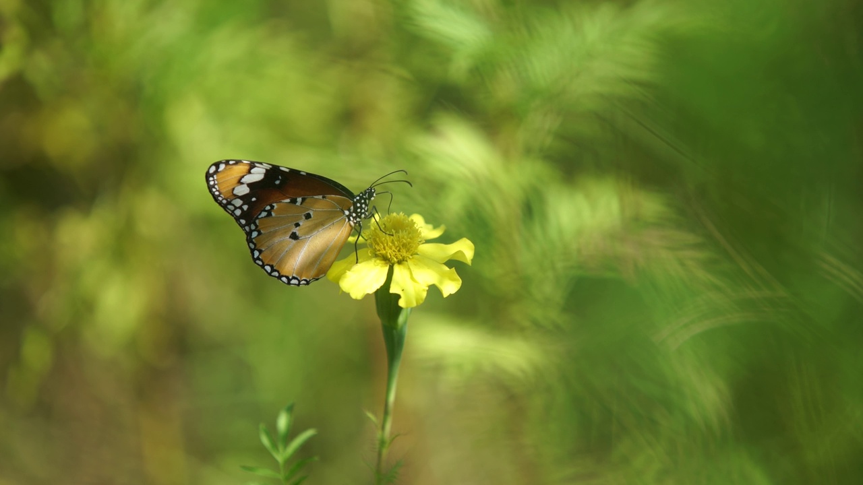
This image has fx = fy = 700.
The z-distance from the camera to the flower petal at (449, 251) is 6.7 in.
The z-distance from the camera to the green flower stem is 5.9 in.
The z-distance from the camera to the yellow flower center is 6.9 in.
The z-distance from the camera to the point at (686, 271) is 9.2 in.
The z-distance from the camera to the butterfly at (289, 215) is 7.6 in.
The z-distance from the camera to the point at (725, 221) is 8.9 in.
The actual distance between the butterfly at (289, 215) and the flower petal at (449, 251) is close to 2.0 in.
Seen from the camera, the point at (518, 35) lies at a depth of 10.4 in.
